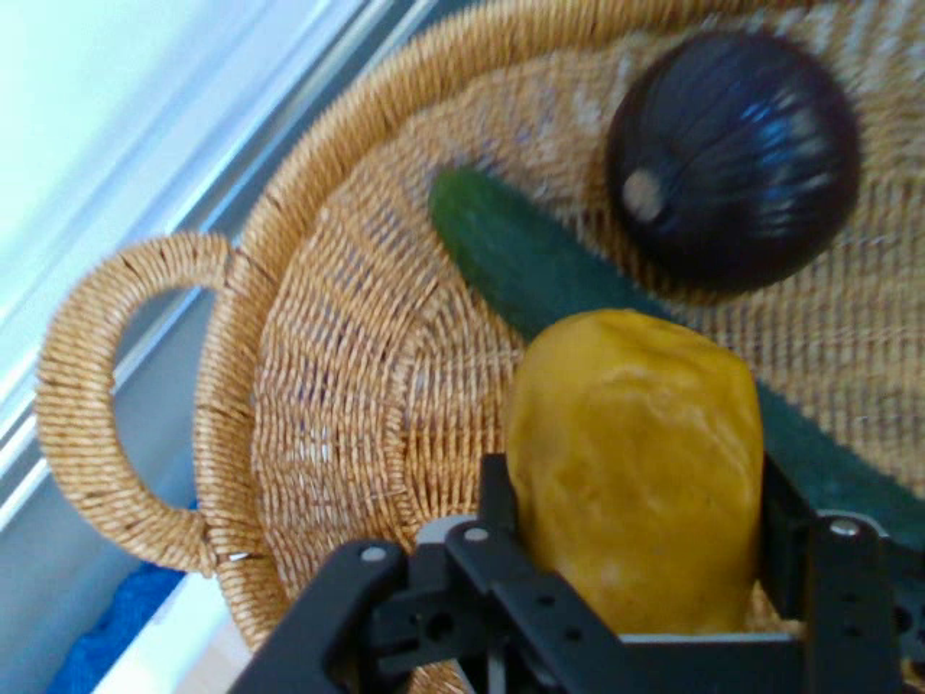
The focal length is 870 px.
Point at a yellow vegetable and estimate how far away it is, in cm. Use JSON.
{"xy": [633, 427], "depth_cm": 15.1}
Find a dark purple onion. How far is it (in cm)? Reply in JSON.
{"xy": [733, 143], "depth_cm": 25.3}
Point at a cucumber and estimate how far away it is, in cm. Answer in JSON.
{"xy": [512, 252], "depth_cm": 29.7}
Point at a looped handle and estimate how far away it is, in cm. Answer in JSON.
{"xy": [91, 469], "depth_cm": 24.3}
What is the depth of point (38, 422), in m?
0.245
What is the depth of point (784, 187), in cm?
25.4
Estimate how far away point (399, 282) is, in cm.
33.8
